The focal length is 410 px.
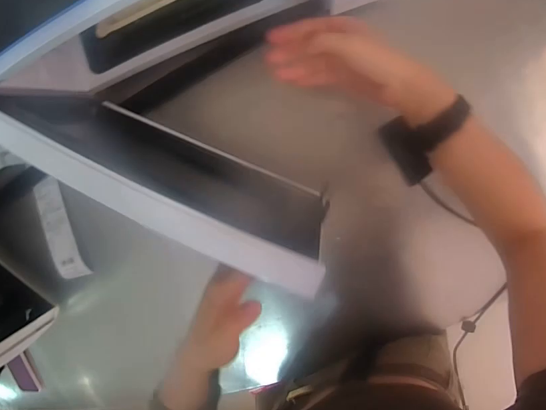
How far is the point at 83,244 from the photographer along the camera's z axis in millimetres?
625

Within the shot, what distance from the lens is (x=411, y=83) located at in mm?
349

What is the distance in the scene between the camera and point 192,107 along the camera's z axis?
1.822 ft

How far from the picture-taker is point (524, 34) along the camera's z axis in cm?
45.8

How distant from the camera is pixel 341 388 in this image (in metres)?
0.451

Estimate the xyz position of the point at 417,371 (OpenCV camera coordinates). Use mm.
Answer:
(175, 208, 456)

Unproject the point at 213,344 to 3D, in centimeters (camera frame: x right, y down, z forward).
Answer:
(-4.9, 11.8, 33.1)

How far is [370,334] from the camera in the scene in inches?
22.37

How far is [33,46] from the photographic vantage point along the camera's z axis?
279 millimetres

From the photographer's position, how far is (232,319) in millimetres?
331

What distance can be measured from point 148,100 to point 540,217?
0.499 m

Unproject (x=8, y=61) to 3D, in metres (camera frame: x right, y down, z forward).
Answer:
(-0.227, -0.115, 0.282)

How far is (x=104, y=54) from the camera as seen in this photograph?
48.5 cm

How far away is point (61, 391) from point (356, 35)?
791mm
